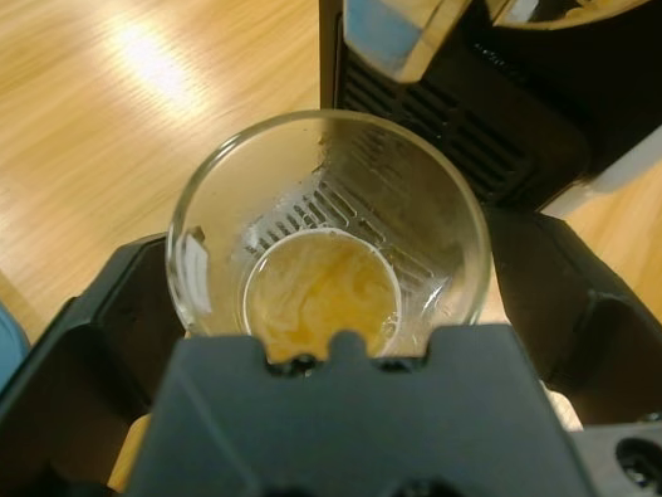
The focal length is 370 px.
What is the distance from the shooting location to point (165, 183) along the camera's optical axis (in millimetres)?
206

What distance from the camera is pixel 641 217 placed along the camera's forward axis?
8.79 inches

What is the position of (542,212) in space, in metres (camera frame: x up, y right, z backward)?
(0.010, 0.059, -0.103)

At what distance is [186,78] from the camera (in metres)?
0.24

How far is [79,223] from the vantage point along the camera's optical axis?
0.19 metres

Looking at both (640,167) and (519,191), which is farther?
(519,191)

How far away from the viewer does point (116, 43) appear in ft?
0.79

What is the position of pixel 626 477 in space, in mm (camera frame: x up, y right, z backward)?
(-28, 36, -43)

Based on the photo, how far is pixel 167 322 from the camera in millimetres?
98

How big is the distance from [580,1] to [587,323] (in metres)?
0.06

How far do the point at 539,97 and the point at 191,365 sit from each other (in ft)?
0.29

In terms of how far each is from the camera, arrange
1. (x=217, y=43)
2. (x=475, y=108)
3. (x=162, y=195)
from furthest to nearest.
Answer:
(x=217, y=43)
(x=162, y=195)
(x=475, y=108)

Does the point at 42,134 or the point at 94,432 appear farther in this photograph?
the point at 42,134

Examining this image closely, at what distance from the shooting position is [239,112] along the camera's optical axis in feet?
0.75

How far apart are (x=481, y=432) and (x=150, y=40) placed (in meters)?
0.29

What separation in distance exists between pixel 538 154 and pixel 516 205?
19mm

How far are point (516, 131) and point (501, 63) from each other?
16mm

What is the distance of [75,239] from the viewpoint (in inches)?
7.49

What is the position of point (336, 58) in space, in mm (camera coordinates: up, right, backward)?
(58, 2, -115)

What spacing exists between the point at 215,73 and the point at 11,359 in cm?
18.8

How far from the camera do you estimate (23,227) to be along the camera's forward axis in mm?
190

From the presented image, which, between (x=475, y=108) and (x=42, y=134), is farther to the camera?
(x=42, y=134)

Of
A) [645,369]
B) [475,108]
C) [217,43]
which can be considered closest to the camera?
[645,369]
